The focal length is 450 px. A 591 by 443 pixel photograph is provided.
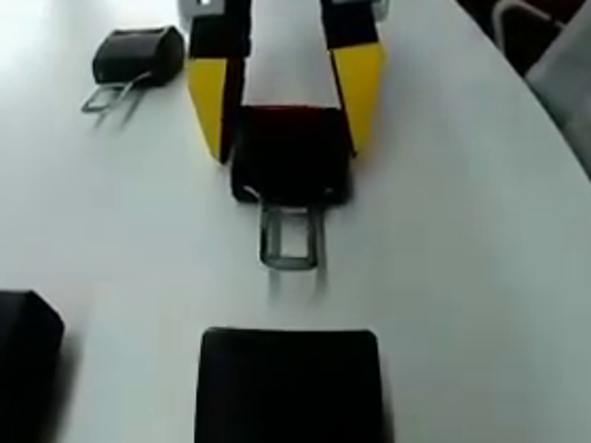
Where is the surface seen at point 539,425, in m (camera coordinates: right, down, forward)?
(0.086, 0.067, 0.127)

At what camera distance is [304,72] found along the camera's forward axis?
261 millimetres

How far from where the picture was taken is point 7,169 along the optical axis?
204 millimetres

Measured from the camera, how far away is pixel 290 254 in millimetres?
171

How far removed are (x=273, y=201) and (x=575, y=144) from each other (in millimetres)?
215

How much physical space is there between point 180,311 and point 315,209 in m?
0.069

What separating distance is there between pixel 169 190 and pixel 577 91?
0.268 m

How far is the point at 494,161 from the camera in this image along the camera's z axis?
0.708 ft

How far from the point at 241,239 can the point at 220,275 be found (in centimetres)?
1.8

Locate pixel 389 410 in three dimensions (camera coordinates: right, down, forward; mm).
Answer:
(31, 59, 131)

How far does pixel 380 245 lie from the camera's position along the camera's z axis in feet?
0.575

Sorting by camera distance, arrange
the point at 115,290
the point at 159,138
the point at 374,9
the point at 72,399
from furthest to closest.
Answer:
1. the point at 159,138
2. the point at 374,9
3. the point at 115,290
4. the point at 72,399

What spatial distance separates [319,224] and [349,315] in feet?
0.140

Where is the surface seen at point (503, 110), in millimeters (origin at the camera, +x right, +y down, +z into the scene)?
(127, -72, 250)

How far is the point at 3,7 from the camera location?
404 millimetres

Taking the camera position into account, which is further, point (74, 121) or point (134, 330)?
point (74, 121)

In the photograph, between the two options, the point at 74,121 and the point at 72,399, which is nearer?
the point at 72,399

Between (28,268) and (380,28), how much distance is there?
28.4cm

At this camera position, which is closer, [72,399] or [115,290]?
[72,399]

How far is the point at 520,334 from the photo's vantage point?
15.0 centimetres

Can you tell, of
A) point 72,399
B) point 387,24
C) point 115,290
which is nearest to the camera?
point 72,399

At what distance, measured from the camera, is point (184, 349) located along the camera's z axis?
0.468 feet

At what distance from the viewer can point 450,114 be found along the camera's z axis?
23.9 cm
